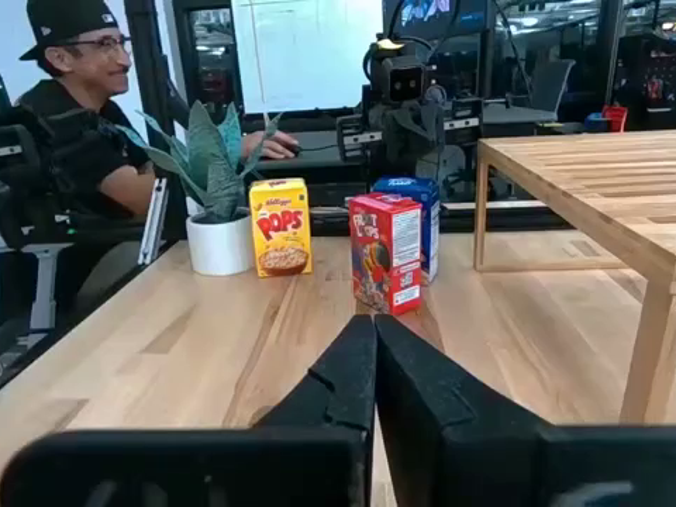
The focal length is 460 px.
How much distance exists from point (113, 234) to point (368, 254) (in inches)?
20.95

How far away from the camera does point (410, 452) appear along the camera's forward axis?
2.86 inches

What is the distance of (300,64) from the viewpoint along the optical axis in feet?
10.675

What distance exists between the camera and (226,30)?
340.3 cm

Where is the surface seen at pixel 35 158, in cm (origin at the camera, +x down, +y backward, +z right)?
(-15.3, -72.7, -48.5)

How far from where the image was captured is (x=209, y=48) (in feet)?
11.536

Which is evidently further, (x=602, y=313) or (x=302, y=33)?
(x=302, y=33)

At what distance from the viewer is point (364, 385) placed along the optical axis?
0.229ft

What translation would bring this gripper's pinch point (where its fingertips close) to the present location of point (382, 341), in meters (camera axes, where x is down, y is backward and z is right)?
(-0.001, 0.020, -0.002)

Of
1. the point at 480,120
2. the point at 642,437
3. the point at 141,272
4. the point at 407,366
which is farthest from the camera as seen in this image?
the point at 141,272

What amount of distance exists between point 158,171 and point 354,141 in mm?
374

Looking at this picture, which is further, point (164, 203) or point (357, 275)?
point (164, 203)

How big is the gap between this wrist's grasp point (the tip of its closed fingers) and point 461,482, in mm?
58

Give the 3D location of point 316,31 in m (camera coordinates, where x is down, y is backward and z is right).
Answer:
(-1.542, -3.170, -0.152)

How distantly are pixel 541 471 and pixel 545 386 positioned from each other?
38.5 cm

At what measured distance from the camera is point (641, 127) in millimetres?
2129

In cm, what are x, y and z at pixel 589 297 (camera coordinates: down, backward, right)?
(5.0, -51.7, 28.4)

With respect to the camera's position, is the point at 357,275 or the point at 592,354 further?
the point at 357,275

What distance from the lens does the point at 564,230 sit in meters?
0.728

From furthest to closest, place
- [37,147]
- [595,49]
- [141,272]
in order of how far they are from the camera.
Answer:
1. [595,49]
2. [37,147]
3. [141,272]

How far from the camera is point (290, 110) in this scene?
336.8 centimetres

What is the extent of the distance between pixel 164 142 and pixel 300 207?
294 mm

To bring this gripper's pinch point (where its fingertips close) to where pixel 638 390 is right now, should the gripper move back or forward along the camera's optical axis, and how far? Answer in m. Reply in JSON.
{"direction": "forward", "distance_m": 0.113}

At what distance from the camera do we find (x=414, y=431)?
6.9 centimetres

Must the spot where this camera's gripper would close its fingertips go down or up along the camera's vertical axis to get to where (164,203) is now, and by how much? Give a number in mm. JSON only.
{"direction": "up", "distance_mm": 101}

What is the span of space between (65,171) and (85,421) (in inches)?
21.33

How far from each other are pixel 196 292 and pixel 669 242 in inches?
20.02
